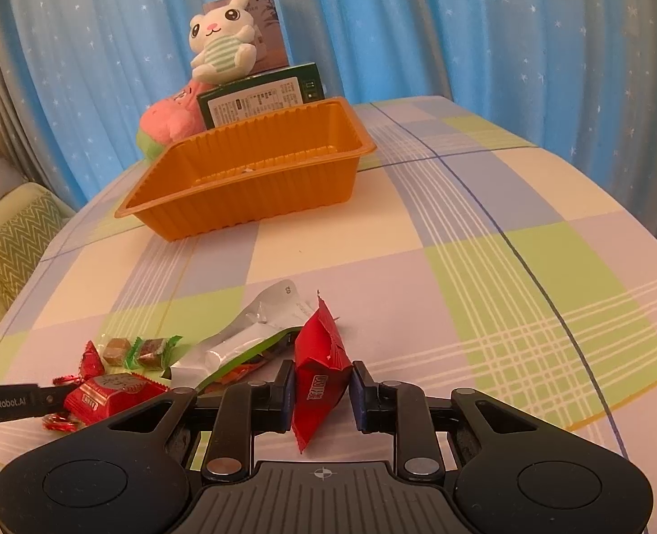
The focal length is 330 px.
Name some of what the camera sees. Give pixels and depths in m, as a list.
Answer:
- white rabbit plush [222,39]: 0.457 m
- orange tray [251,197]: 0.319 m
- green box [260,98]: 0.494 m
- red snack packet [321,351]: 0.125 m

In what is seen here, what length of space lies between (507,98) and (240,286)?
0.820m

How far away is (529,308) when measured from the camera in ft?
0.636

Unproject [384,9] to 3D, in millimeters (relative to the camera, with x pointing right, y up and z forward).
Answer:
(140, 638, 644)

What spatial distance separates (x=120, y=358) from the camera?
0.216 metres

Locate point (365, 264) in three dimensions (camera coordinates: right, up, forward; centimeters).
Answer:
(2.9, 0.2, 26.0)

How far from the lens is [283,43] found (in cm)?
55.5

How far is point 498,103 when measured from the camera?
0.729m

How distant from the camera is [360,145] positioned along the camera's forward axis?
0.307m

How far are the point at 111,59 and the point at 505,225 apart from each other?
47.23 inches

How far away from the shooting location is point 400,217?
0.305 meters

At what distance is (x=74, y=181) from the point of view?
1.137m

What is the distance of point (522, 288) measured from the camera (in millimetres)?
208

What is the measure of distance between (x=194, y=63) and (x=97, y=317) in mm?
459

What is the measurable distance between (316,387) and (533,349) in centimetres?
13.5

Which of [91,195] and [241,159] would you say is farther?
[91,195]

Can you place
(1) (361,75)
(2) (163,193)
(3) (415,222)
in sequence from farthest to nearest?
(1) (361,75), (2) (163,193), (3) (415,222)

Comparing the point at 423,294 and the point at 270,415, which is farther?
the point at 423,294
